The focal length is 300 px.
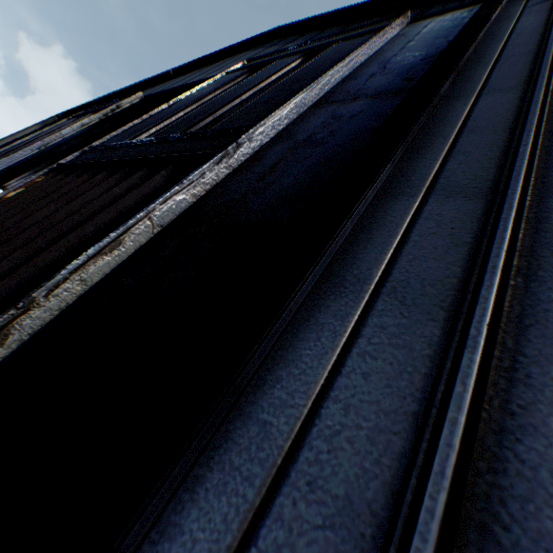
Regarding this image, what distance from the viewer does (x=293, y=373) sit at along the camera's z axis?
1.30m

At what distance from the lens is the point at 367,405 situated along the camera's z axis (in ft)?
3.63

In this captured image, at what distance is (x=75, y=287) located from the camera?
2.28 meters

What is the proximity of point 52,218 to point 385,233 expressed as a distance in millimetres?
3628

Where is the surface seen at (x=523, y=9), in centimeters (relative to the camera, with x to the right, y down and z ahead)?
(368, -396, 450)

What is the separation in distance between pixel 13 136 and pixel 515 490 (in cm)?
2310

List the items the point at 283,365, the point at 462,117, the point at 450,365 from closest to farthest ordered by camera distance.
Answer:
the point at 450,365
the point at 283,365
the point at 462,117

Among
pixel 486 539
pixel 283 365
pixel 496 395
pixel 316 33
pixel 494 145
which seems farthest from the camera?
pixel 316 33

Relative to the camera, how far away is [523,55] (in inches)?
125

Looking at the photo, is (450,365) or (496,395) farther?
(450,365)

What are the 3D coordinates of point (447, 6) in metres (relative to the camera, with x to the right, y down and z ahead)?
(3.79, -5.95, 6.72)

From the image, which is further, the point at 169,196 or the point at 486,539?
the point at 169,196

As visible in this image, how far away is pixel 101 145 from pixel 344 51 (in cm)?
481

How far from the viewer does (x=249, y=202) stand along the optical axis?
8.50 feet

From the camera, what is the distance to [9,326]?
2.01 m

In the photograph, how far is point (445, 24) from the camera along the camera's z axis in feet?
17.5

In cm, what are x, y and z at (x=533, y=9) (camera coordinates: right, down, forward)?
(369, -382, 434)

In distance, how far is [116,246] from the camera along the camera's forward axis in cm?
246

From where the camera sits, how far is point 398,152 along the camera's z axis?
6.86 ft

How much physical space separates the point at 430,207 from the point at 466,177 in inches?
14.6

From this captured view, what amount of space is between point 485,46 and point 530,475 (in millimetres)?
4930

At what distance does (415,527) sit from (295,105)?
4.23 m

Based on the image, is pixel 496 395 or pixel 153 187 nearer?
pixel 496 395
